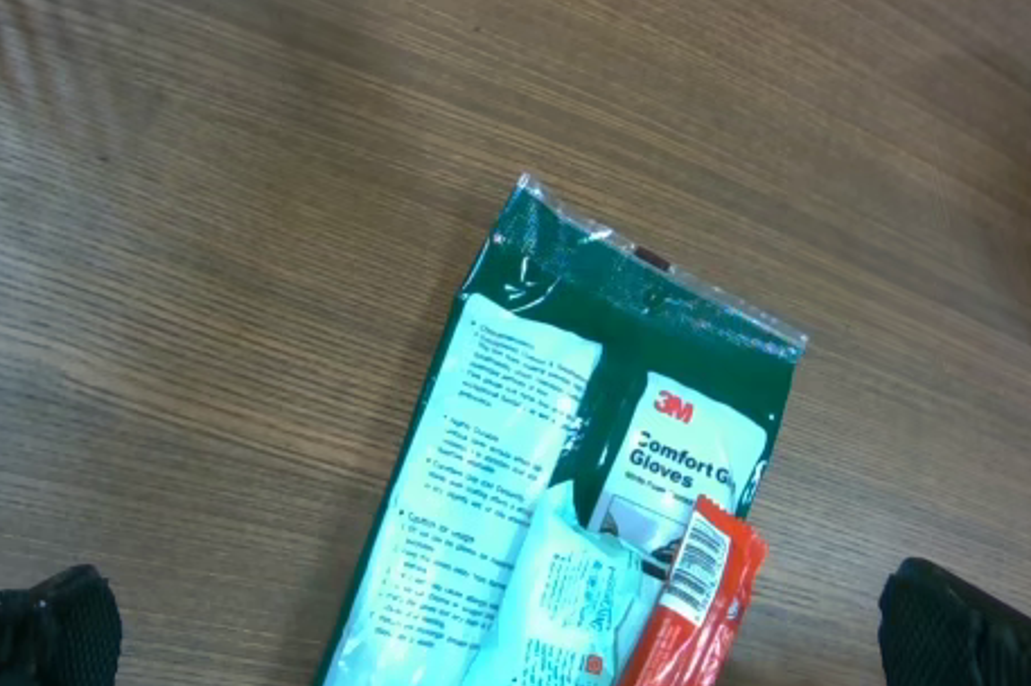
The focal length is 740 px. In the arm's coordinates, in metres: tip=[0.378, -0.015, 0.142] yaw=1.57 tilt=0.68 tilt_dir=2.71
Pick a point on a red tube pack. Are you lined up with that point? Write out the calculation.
Red tube pack: pixel (671, 673)
Spot straight below the gripper: (347, 518)
Offset right in the picture ≈ 0.090 m
Offset up in the picture ≈ -0.044 m
Picture right, in the arm's axes = (cos(yaw), sin(yaw)) = (cos(1.57), sin(1.57)) = (0.001, 1.000)
Picture up, in the arm's axes = (-sin(yaw), cos(yaw)) = (-1.000, 0.001)
Move = offset right × picture right + offset up × picture up = 0.090 × (0.001, 1.000) + (-0.044) × (-1.000, 0.001) = (0.044, 0.090) m
Target = tip + move = (0.378, -0.015) + (0.044, 0.090) = (0.422, 0.075) m
Length of the move = √(0.044² + 0.090²) = 0.100 m
Lined up (within 0.02 m)? 0.100 ≥ 0.02, so no
